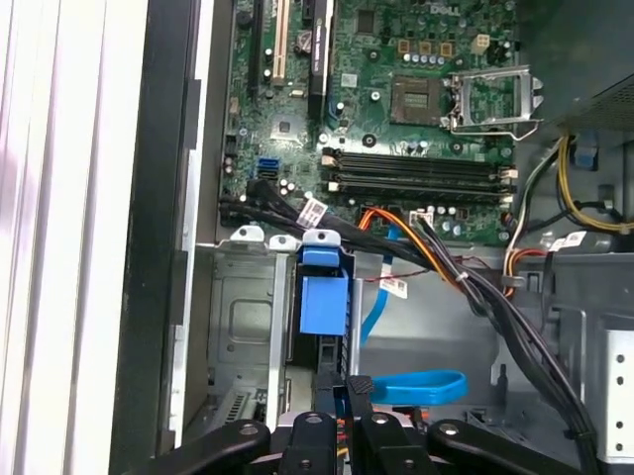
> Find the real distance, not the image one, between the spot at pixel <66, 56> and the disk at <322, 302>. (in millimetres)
Close to 337 millimetres.
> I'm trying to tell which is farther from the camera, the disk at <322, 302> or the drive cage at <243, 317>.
The drive cage, by depth.
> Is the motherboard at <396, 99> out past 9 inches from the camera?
yes
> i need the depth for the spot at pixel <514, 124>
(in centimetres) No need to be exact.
32 centimetres.
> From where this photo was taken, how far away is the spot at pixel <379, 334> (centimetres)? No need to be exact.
The spot at pixel <379, 334> sits about 34 centimetres away.
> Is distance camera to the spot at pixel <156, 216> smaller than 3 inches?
no
